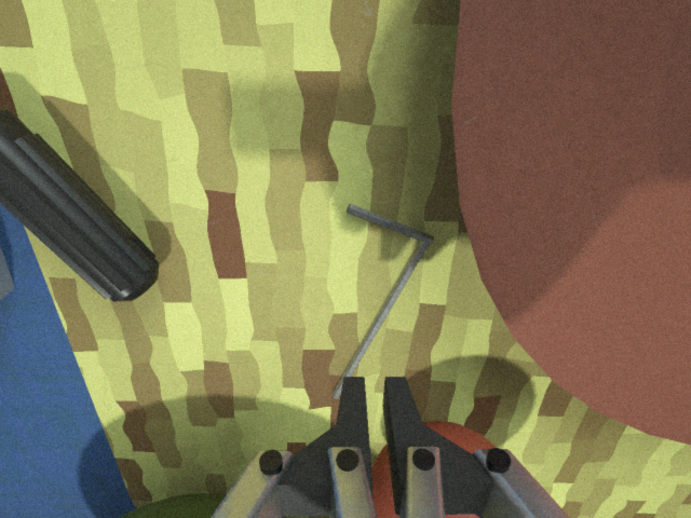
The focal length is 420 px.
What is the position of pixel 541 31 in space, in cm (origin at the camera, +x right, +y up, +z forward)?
(4.0, 4.7, 8.7)

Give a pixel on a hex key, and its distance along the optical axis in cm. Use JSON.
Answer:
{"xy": [396, 288], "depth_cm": 13.8}

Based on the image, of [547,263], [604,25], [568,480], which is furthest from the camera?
[568,480]

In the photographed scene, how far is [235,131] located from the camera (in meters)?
0.115

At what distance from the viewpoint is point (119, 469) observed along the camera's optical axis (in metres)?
0.193

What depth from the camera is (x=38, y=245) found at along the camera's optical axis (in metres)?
0.133

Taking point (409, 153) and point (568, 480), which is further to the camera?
point (568, 480)

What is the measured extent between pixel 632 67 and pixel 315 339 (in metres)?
0.120

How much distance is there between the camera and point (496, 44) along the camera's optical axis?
0.277 feet

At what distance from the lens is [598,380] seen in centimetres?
13.1

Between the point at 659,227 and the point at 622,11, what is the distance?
6.2 centimetres

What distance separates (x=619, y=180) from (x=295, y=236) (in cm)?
9.2

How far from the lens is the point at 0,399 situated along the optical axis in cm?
17.0

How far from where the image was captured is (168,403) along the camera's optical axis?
17.0cm

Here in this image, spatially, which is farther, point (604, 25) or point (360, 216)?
point (360, 216)

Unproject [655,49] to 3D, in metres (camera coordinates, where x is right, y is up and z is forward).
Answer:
(0.073, 0.049, 0.100)

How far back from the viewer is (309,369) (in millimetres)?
160

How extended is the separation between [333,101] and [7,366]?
6.18 inches
